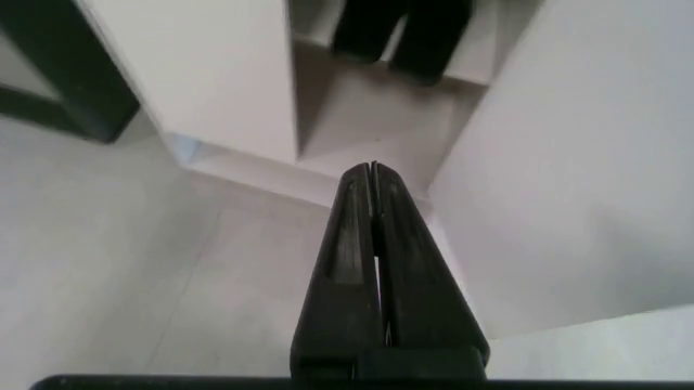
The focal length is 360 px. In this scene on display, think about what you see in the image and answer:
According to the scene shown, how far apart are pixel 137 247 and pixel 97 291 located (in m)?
0.11

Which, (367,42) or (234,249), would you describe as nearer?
(367,42)

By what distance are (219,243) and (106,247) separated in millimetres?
230

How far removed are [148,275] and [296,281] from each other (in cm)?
29.5

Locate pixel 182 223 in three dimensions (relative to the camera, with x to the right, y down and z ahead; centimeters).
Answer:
(-34.7, 6.3, 75.1)

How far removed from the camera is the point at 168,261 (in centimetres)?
71.1

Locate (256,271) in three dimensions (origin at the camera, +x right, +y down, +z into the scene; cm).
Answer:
(-17.8, 15.5, 70.5)

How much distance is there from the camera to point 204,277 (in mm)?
697

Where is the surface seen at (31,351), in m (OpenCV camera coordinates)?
(-0.567, 0.286, 0.635)

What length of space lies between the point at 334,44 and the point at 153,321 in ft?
1.94

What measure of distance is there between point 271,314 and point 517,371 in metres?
0.45

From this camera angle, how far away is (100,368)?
615mm

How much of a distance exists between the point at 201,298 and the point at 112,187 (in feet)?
1.13

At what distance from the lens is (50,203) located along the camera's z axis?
2.514ft

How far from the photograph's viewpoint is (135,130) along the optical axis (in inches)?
33.92

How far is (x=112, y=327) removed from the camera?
2.143ft

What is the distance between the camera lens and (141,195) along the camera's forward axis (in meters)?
0.78

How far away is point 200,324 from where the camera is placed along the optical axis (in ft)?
2.16

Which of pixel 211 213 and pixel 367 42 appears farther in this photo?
pixel 211 213

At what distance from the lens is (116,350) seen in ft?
2.09

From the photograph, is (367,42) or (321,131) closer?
(367,42)
